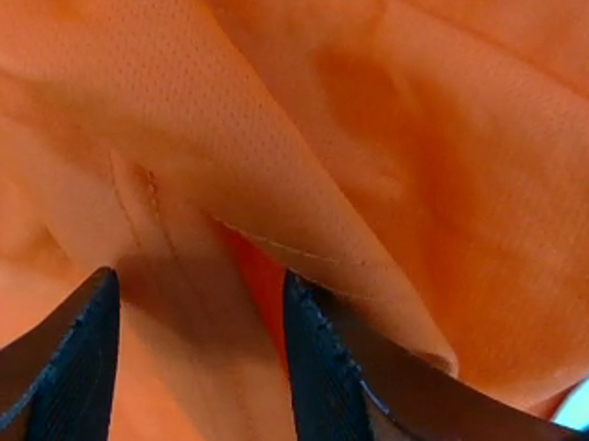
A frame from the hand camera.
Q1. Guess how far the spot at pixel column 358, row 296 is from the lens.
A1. The spot at pixel column 358, row 296 sits about 5.7 inches away.

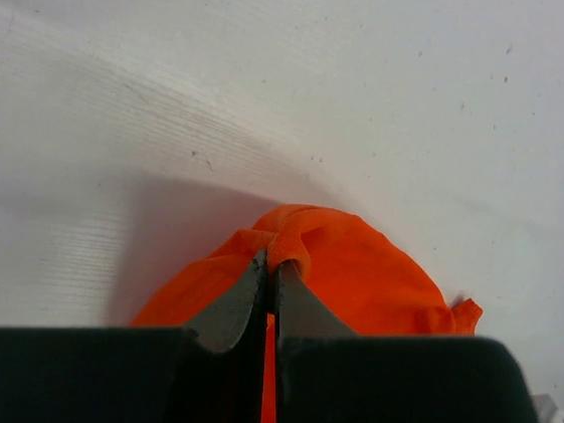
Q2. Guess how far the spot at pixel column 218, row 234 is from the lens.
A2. The spot at pixel column 218, row 234 sits about 10.0 inches away.

